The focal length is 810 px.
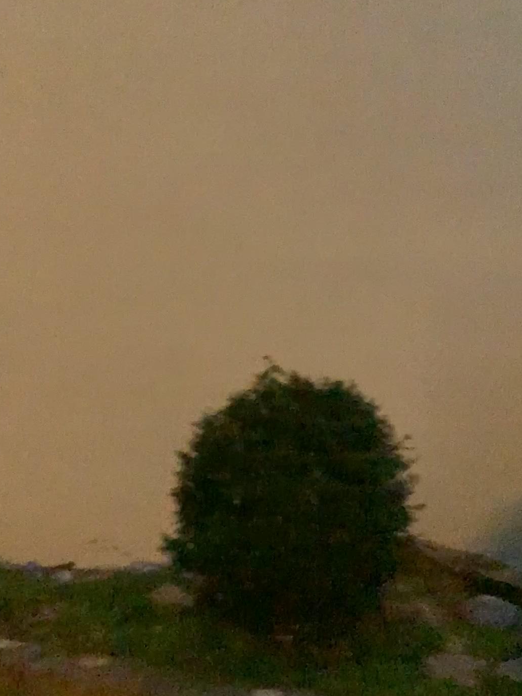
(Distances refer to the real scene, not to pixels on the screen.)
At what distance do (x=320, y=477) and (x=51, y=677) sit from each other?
1.26 meters

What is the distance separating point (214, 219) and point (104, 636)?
2.54 meters

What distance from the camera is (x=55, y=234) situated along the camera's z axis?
4657 mm

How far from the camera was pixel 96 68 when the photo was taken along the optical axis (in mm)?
4711

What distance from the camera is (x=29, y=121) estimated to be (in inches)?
182

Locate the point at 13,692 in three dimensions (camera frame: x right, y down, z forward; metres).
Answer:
(-0.94, 1.31, 3.16)

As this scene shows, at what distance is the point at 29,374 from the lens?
4619 mm

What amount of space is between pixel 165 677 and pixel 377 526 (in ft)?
2.96

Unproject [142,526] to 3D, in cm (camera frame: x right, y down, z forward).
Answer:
(-68, 102, 473)

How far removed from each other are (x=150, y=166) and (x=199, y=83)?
0.61 metres

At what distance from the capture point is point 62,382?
15.3ft

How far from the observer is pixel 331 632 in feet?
9.86

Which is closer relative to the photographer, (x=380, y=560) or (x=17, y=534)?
(x=380, y=560)

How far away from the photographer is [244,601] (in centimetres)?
309

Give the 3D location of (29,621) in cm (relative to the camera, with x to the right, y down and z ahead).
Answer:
(-97, 114, 346)

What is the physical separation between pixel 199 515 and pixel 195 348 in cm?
180

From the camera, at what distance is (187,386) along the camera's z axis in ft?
15.8

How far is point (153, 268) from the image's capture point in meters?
4.79

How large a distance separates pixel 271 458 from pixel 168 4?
317 cm
